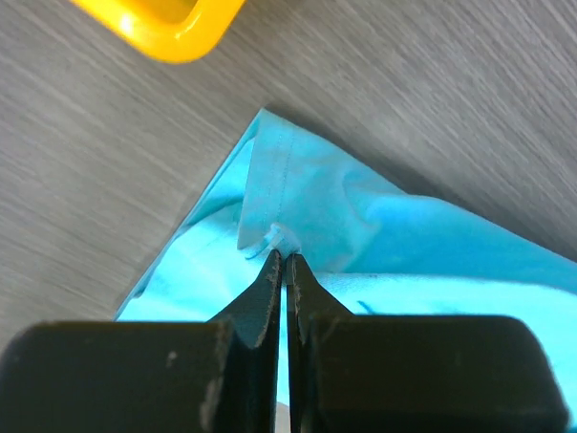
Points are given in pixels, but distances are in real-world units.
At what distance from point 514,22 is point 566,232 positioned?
141 mm

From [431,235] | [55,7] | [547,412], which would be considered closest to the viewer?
[547,412]

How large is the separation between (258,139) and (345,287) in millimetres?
102

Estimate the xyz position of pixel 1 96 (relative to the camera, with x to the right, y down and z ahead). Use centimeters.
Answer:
(-14.6, -6.1, 19.1)

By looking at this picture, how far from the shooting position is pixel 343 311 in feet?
0.287

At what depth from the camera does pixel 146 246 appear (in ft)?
0.774

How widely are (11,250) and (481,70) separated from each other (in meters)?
0.294

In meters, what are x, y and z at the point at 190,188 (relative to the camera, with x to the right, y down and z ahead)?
(-0.057, -0.016, 0.219)

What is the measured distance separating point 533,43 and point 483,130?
48mm

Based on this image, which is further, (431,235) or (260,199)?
(431,235)

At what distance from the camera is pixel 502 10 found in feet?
0.593

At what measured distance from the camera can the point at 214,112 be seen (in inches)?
7.83

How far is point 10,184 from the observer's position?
21.4 cm

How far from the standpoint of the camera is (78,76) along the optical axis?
18.8 cm

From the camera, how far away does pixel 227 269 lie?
9.19 inches

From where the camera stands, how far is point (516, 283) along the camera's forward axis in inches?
9.61

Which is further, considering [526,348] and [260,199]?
[260,199]

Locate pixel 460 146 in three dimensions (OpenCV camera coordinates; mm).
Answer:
(99, -40, 212)

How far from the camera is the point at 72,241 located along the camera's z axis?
0.233 meters

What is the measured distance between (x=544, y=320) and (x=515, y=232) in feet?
0.263

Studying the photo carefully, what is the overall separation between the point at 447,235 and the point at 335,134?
93mm

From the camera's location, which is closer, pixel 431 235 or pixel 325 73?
pixel 325 73

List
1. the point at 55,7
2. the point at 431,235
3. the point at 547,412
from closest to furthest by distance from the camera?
1. the point at 547,412
2. the point at 55,7
3. the point at 431,235
